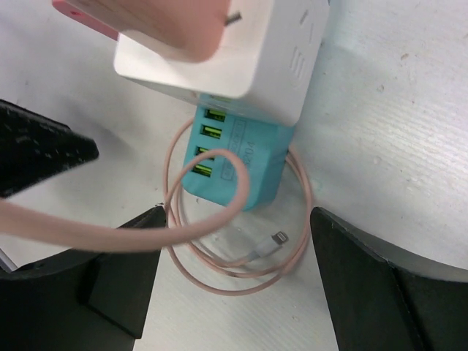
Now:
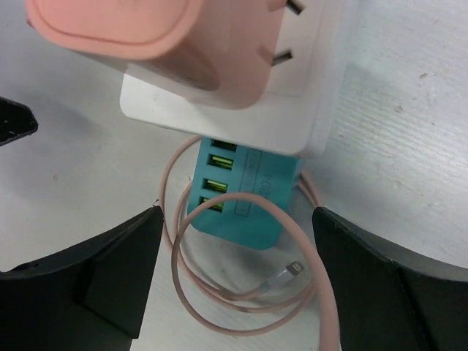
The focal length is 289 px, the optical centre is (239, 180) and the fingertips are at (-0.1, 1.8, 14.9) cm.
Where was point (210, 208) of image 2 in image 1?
[199, 172]
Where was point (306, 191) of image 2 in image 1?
[293, 167]
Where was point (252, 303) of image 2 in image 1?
[242, 269]
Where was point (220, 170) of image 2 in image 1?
[210, 138]
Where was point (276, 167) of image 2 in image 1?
[258, 135]
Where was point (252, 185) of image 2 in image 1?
[237, 152]
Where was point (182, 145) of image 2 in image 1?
[184, 124]
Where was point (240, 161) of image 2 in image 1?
[227, 131]
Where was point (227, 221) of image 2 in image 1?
[214, 185]
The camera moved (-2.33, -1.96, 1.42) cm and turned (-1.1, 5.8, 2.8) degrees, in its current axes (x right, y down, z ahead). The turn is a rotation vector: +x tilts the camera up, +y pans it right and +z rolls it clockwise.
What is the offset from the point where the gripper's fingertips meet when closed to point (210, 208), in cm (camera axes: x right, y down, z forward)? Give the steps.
Same point in image 1: (199, 172)
Lens distortion: small
With the camera's turn undone = (199, 172) rotated by (1.1, -5.8, -2.8) degrees = (168, 169)
Disparity in x = 168 − 210 = -42 px
Pixels from centre = 168 − 239 = -71 px
Depth = (focal length × move right − pixels from centre × move ahead) / disparity = (289 × (-2.33) − (-71) × 1.42) / (-42) = (-673.37 − (-100.82)) / (-42) = -572.55 / (-42) = 13.6 cm
Right of the camera = (x − centre x) × depth / focal length = (210 − 239) × 13.6 / 289 = -1.4 cm
Down from the camera = (y − centre y) × depth / focal length = (208 − 180) × 13.6 / 289 = 1.3 cm
From the fingertips = (right, down, depth) − fingertips = (-1.4, 1.3, 13.6) − (-0.1, 1.8, 14.9) = (-1.3, -0.5, -1.3) cm
Between the fingers? maybe
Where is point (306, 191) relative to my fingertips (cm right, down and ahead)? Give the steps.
Same point in image 1: (293, 167)
Lens distortion: small
With the camera's turn undone = (293, 167) rotated by (1.1, -5.8, -2.8) degrees = (262, 160)
Disparity in x = 262 − 306 = -44 px
Pixels from centre = 262 − 239 = 23 px
Depth = (focal length × move right − pixels from centre × move ahead) / disparity = (289 × (-2.33) − 23 × 1.42) / (-44) = (-673.37 − 32.66) / (-44) = -706.03 / (-44) = 16.0 cm
Right of the camera = (x − centre x) × depth / focal length = (306 − 239) × 16.0 / 289 = 3.7 cm
Down from the camera = (y − centre y) × depth / focal length = (191 − 180) × 16.0 / 289 = 0.6 cm
From the fingertips = (right, down, depth) − fingertips = (3.7, 0.6, 16.0) − (-0.1, 1.8, 14.9) = (3.8, -1.2, 1.1) cm
Between the fingers? no
